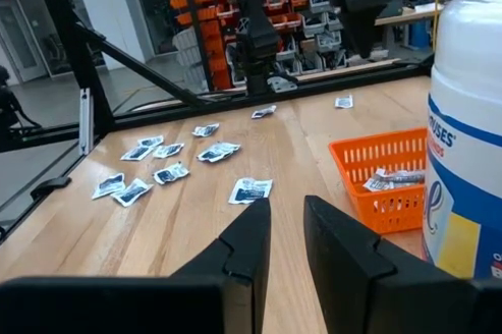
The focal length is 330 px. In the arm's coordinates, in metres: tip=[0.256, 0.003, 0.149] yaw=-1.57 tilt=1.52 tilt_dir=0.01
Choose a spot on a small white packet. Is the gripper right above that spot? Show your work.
Small white packet: at (140, 187)
Spot straight below the gripper: below the picture
Error right in the picture ≈ -0.205 m
Error up in the picture ≈ 0.328 m
Picture right, in the arm's axes = (cos(yaw), sin(yaw)) = (cos(-1.57), sin(-1.57)) = (0.001, -1.000)
Picture up, in the arm's axes = (-sin(yaw), cos(yaw)) = (1.000, 0.001)
Move = error right × picture right + error up × picture up = -0.205 × (0.001, -1.000) + 0.328 × (1.000, 0.001) = (0.328, 0.205) m
Goal = tip + move = (0.256, 0.003) + (0.328, 0.205) = (0.584, 0.208) m
Length of the move = √(0.328² + 0.205²) = 0.387 m
Lined up (within 0.02 m)? 0.387 ≥ 0.02, so no
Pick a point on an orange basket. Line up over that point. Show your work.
Orange basket: at (392, 151)
Spot straight below the gripper: below the picture
Error right in the picture ≈ 0.130 m
Error up in the picture ≈ 0.251 m
Picture right, in the arm's axes = (cos(yaw), sin(yaw)) = (cos(-1.57), sin(-1.57)) = (0.001, -1.000)
Picture up, in the arm's axes = (-sin(yaw), cos(yaw)) = (1.000, 0.001)
Move = error right × picture right + error up × picture up = 0.130 × (0.001, -1.000) + 0.251 × (1.000, 0.001) = (0.251, -0.130) m
Goal = tip + move = (0.256, 0.003) + (0.251, -0.130) = (0.507, -0.127) m
Length of the move = √(0.251² + (-0.130)²) = 0.283 m
Lined up before moving (within 0.02 m)? 0.283 ≥ 0.02, so no
